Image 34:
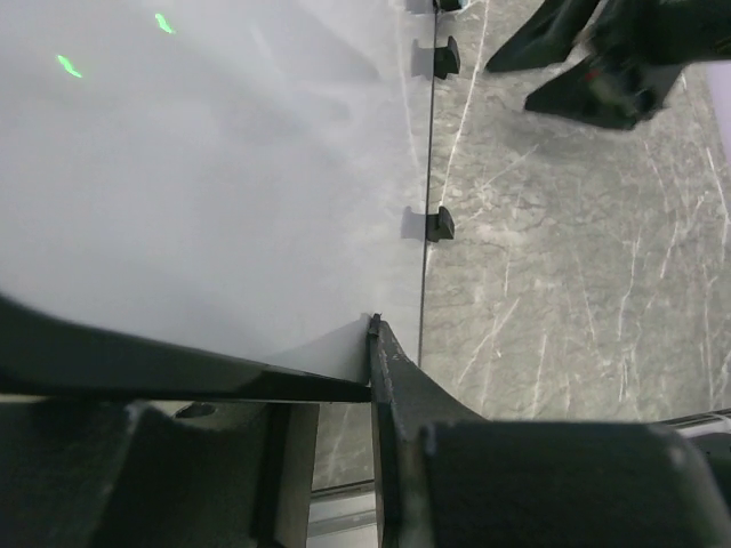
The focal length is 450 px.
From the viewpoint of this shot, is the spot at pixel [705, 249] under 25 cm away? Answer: no
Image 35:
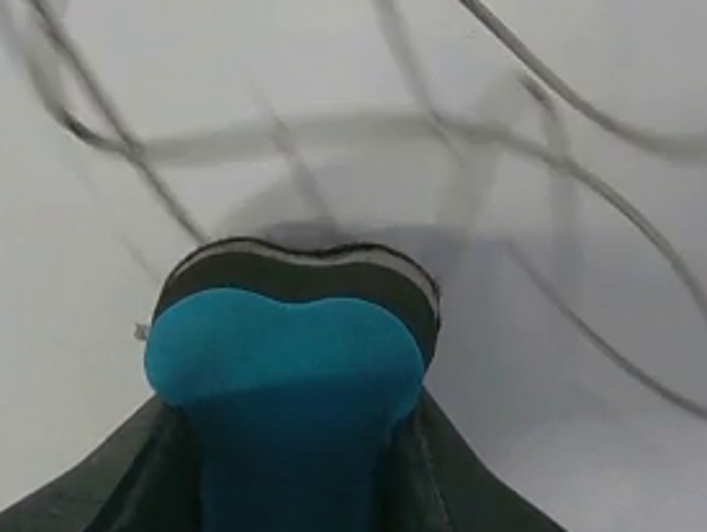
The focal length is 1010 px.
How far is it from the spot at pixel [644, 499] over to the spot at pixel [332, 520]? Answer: Estimated: 11 cm.
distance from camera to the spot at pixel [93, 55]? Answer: It's 16 cm away.
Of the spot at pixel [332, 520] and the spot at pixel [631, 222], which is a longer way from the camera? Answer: It would be the spot at pixel [631, 222].
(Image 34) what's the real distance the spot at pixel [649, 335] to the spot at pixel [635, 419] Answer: Close to 9 cm.
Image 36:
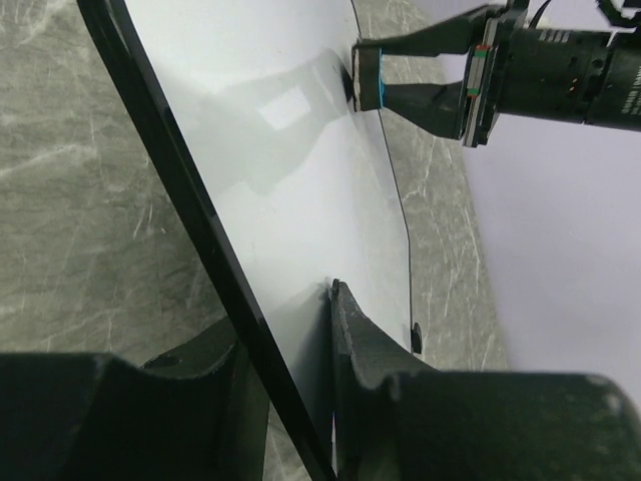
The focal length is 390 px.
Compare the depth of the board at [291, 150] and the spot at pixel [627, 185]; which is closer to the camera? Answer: The board at [291, 150], it seems.
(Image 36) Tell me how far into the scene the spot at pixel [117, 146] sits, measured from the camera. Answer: I'd estimate 28 cm.
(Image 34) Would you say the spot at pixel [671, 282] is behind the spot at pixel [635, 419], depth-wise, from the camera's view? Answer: yes
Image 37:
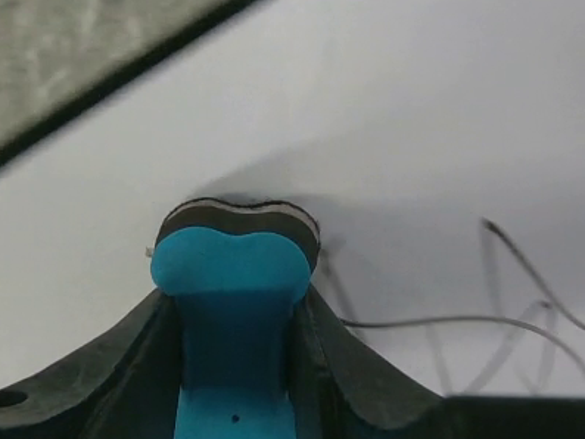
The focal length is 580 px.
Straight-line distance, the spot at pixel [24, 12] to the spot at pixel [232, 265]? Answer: About 27 cm apart.
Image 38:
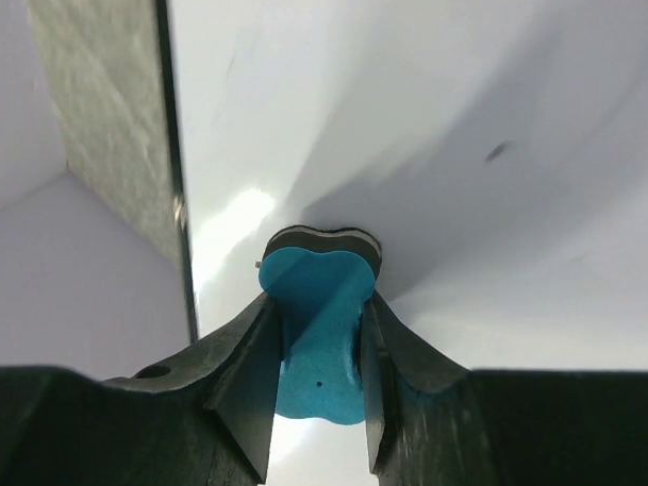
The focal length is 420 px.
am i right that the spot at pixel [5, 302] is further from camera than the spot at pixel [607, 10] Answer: yes
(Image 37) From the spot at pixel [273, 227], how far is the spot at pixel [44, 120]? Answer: Looks like 26 cm.
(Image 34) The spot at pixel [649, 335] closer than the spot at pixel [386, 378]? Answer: no
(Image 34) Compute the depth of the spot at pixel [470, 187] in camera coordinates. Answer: Its depth is about 37 cm.
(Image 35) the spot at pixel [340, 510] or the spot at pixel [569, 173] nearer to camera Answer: The spot at pixel [340, 510] is closer.
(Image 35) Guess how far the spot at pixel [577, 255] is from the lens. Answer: Roughly 18 cm from the viewpoint.
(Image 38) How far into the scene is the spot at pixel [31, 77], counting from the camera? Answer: 49 cm or so.
